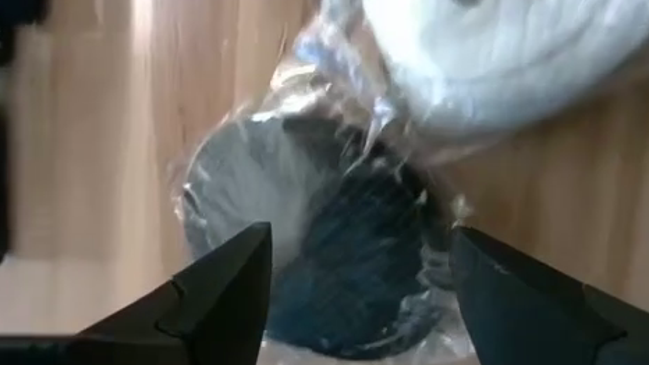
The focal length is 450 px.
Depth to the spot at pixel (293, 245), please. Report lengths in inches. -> Close to 5.9 inches.
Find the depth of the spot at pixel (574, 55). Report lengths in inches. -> Somewhere near 4.0 inches.
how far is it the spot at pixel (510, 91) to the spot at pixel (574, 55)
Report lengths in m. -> Just about 0.016 metres.
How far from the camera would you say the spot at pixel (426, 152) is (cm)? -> Estimated at 13.4 centimetres.
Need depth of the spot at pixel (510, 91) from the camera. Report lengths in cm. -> It's roughly 11.1 centimetres from the lens.
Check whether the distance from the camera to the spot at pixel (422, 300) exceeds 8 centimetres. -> yep
